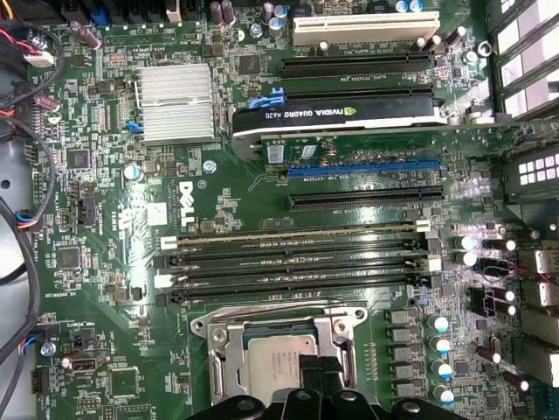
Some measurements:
What distance is there between the cpu at (277, 362) and the cover at (325, 339)? Measure in centimeters.
It's about 3.0 cm.
Is the camera closer to the cpu at (277, 362) than to the black expansion card at (341, 119)?
no
At what distance from the camera does the cover at (325, 339) appear? Measure in centimeters.
19.4 cm or so.
Please tell me the depth of the spot at pixel (299, 220) as seen from the camera. Measure in centimeters.
It's 20.6 cm away.
